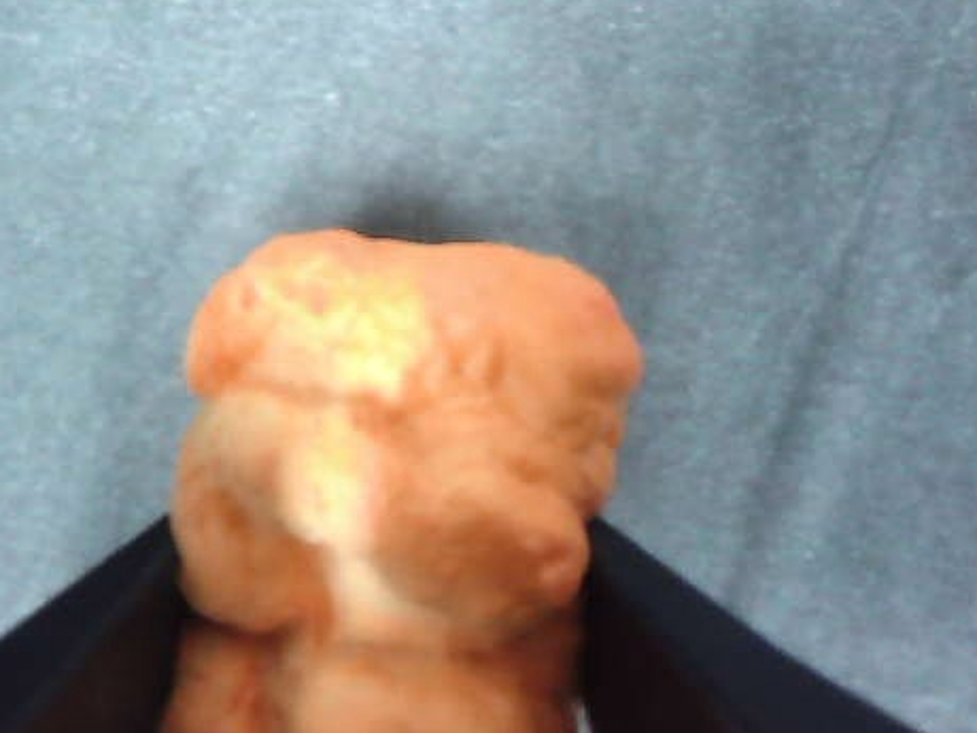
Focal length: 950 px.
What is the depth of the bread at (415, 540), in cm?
10.2
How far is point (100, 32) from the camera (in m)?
0.155
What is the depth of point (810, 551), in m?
0.141
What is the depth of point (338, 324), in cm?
10.3
